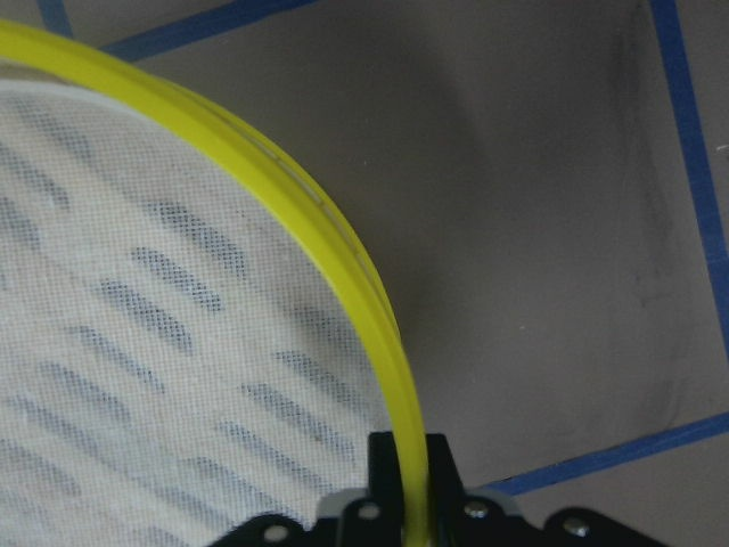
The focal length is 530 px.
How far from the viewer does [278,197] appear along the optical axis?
0.343 feet

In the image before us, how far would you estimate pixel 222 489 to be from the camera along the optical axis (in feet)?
0.523

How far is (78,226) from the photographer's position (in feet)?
0.472

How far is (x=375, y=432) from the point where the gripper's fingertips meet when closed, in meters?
0.015

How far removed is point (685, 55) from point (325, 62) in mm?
150

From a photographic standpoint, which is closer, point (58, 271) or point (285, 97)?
point (58, 271)

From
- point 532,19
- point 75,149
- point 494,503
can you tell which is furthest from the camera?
point 532,19

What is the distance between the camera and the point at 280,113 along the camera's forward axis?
22.1cm

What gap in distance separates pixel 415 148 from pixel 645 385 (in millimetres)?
151

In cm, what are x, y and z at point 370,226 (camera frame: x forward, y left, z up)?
(22.9, 0.0, 1.9)

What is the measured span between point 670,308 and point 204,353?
7.90 inches

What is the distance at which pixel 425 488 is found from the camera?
133 mm

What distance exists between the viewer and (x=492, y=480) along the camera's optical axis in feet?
0.815

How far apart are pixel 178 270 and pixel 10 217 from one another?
0.152ft

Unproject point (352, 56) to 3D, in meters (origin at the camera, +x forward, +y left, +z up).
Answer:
(0.217, 0.008, 0.088)

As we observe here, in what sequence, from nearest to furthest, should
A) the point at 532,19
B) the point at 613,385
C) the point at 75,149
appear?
the point at 75,149 → the point at 532,19 → the point at 613,385

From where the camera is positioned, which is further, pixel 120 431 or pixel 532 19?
pixel 532 19

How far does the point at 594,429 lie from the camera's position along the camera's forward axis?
0.803 feet

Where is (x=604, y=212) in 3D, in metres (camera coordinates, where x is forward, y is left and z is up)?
(0.229, -0.101, 0.025)

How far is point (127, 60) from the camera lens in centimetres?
21.8

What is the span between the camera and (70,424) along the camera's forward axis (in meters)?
0.155

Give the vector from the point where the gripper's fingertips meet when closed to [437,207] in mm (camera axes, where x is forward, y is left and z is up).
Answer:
(68, -18, 87)

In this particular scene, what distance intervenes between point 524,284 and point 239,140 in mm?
163

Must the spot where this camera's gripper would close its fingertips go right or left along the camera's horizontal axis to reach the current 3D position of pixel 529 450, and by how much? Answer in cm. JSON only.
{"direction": "right", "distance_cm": 6.3}

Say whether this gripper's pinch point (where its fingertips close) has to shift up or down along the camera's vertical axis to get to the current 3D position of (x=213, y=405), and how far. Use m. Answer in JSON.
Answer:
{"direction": "up", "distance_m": 0.020}

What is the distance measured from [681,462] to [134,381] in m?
0.243
